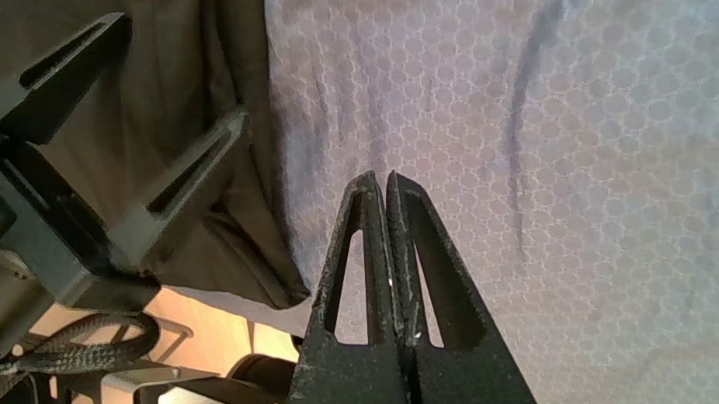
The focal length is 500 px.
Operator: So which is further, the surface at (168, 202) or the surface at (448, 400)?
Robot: The surface at (168, 202).
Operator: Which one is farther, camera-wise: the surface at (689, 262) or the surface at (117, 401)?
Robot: The surface at (117, 401).
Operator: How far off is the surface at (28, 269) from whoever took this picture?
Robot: 0.187 meters.
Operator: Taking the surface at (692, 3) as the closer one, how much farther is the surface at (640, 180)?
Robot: 0.031 meters.
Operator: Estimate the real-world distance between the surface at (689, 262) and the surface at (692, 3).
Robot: 0.096 meters.
